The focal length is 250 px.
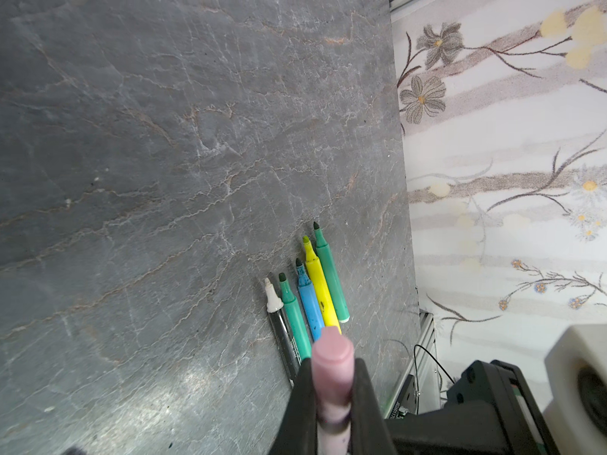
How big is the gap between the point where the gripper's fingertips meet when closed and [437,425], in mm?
66

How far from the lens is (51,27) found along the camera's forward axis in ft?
0.447

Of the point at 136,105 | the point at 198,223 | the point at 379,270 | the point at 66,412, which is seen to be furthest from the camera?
the point at 379,270

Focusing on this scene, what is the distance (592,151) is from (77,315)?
2.344 feet

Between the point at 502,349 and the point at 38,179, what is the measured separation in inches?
31.64

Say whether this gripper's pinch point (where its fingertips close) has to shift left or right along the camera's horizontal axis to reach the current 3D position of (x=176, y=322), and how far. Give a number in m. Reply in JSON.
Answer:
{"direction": "left", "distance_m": 0.090}

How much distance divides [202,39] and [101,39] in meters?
0.064

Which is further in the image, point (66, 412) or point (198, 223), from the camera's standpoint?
point (198, 223)

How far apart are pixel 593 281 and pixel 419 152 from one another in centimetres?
42.6

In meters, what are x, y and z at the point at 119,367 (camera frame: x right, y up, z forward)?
(-0.097, -0.070, 0.151)

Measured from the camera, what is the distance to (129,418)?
15.3 centimetres

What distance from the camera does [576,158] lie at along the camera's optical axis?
419 millimetres

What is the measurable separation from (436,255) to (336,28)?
52.2cm

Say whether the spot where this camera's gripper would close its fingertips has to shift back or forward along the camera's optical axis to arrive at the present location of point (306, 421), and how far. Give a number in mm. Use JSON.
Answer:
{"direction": "back", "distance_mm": 28}

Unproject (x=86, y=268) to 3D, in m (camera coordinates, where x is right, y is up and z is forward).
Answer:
(-0.107, -0.019, 0.143)

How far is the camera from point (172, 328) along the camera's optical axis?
0.170 m

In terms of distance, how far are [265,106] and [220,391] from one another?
0.718 feet

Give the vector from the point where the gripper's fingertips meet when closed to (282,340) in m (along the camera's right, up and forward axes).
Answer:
(-0.028, -0.042, 0.133)

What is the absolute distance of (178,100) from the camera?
7.03 inches

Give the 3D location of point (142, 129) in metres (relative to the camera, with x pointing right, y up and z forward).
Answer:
(-0.094, 0.054, 0.162)

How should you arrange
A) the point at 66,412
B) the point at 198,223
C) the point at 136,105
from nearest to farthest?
the point at 66,412 → the point at 136,105 → the point at 198,223

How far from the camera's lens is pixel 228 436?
0.196 metres

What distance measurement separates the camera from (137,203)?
16.0 centimetres

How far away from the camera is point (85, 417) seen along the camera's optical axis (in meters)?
0.140

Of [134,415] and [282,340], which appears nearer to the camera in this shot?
[134,415]

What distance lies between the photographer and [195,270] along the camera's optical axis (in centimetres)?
18.3
